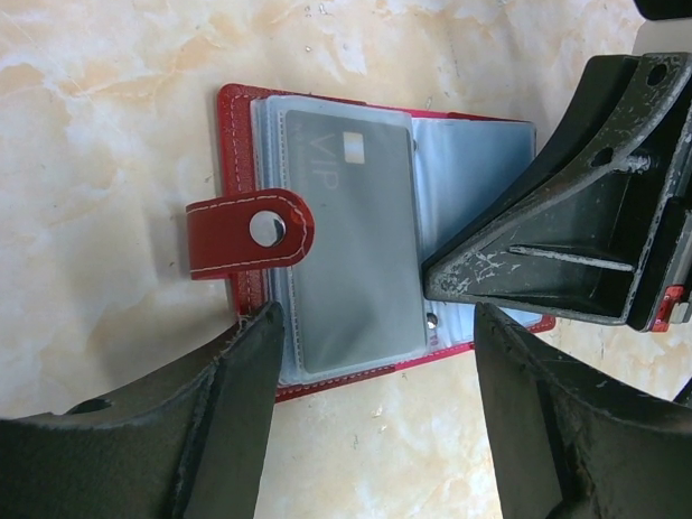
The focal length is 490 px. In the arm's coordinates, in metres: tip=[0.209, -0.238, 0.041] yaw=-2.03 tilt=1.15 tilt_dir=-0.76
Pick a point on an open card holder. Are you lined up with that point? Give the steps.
Open card holder: at (230, 107)
Going straight down, the gripper lands at: (346, 317)
Gap right in the picture: about -0.044 m
Gap up in the picture: about 0.065 m
Picture right, in the arm's axes = (cos(yaw), sin(yaw)) = (cos(-2.03), sin(-2.03)) = (-0.443, -0.896)
Picture up, in the arm's axes = (-sin(yaw), cos(yaw)) = (0.896, -0.443)
Move = gap right * picture right + gap up * picture up = -0.044 * (-0.443, -0.896) + 0.065 * (0.896, -0.443) = (0.078, 0.011) m
Goal = tip + move = (0.209, -0.238) + (0.078, 0.011) = (0.287, -0.227) m
Distance to move = sqrt(0.078^2 + 0.011^2) = 0.079 m
Lined up (within 0.02 m)? 0.079 >= 0.02, so no
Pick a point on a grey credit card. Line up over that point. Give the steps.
Grey credit card: at (353, 241)
Going straight down, the gripper lands at: (346, 317)
Gap right in the picture: about 0.001 m
Gap up in the picture: about 0.026 m
Picture right, in the arm's axes = (cos(yaw), sin(yaw)) = (cos(-2.03), sin(-2.03)) = (-0.443, -0.896)
Picture up, in the arm's axes = (-sin(yaw), cos(yaw)) = (0.896, -0.443)
Move = gap right * picture right + gap up * picture up = 0.001 * (-0.443, -0.896) + 0.026 * (0.896, -0.443) = (0.023, -0.012) m
Goal = tip + move = (0.209, -0.238) + (0.023, -0.012) = (0.232, -0.250) m
Distance to move = sqrt(0.023^2 + (-0.012)^2) = 0.026 m
Lined up to begin with (within 0.02 m)? 0.026 >= 0.02, so no
